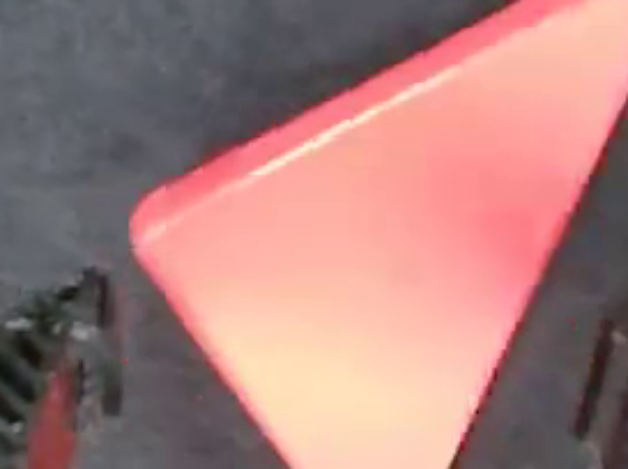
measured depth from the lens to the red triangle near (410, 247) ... 126 millimetres
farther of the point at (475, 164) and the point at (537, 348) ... the point at (537, 348)
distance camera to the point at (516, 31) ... 117 millimetres
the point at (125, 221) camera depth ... 132 millimetres
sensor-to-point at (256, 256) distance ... 124 millimetres
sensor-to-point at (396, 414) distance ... 140 millimetres
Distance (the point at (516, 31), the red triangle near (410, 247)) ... 28 millimetres
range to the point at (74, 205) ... 130 millimetres
